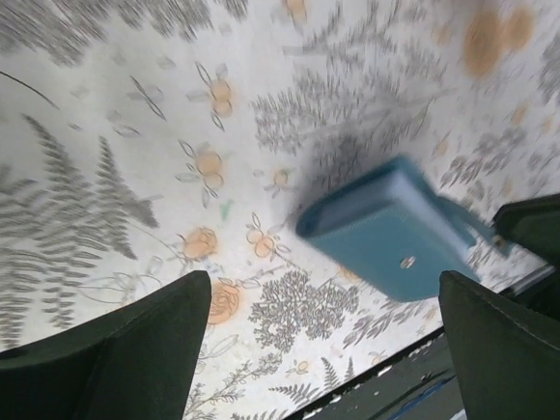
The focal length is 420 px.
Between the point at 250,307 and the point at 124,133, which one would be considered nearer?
the point at 124,133

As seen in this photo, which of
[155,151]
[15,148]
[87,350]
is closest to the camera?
[87,350]

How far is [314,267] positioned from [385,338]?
107 mm

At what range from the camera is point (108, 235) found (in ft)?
0.685

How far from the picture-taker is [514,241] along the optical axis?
189 millimetres

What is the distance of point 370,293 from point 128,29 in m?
0.223

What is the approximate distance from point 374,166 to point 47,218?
18.3 centimetres

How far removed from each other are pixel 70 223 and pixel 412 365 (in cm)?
29.5

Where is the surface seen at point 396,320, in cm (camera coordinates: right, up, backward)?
(9.5, -9.0, -32.7)

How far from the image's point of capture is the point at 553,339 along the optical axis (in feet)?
0.246

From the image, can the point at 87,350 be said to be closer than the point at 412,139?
Yes

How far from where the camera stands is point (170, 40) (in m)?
0.196

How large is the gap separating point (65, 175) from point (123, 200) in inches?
1.02

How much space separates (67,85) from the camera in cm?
18.4

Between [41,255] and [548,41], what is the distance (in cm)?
37.9

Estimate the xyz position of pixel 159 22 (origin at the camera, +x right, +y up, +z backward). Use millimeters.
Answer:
(-52, 82, -192)

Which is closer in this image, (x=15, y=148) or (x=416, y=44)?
(x=15, y=148)

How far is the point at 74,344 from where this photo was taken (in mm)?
84

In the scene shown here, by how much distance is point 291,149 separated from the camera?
0.239 metres

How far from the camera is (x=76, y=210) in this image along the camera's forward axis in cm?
20.0

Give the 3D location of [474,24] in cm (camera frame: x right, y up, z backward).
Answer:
(13.4, 12.8, -27.4)

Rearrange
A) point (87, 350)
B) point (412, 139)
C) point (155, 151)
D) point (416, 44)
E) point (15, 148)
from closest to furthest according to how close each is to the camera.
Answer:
point (87, 350), point (15, 148), point (155, 151), point (416, 44), point (412, 139)

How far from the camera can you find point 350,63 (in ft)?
0.787
